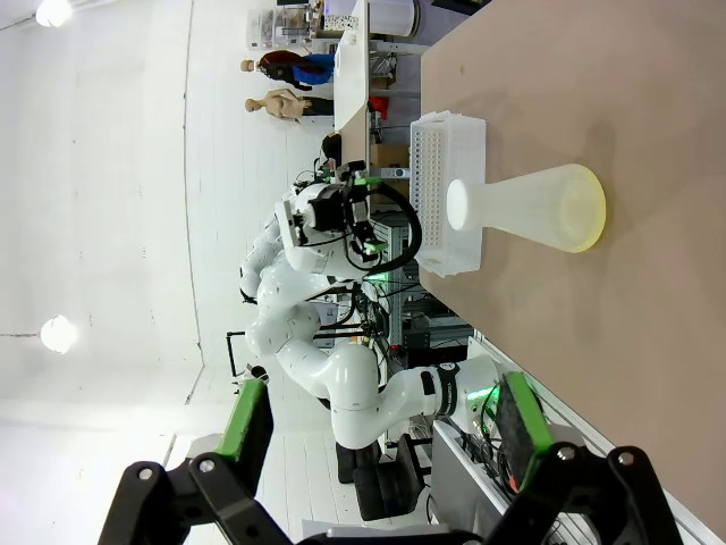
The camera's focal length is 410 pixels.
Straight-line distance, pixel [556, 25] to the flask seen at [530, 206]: 0.30 m.
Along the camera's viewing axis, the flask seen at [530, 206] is 0.34 m out.
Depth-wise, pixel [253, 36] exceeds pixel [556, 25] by 3.86 m.
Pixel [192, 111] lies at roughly 4.39 m from the camera.
